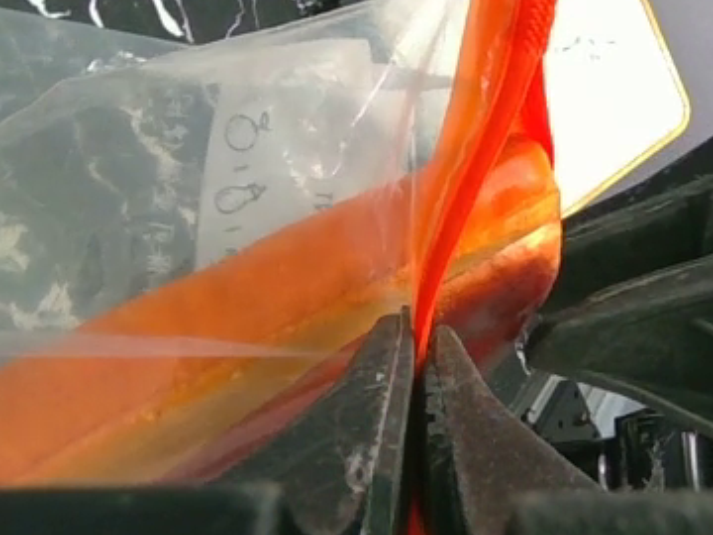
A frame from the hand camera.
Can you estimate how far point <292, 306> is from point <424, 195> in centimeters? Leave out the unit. 3.3
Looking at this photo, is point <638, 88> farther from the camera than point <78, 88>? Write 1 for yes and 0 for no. 1
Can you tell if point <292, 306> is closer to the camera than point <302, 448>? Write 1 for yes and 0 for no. 0
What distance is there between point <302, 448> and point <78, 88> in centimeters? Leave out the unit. 36.4
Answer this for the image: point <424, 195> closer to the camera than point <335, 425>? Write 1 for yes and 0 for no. 0
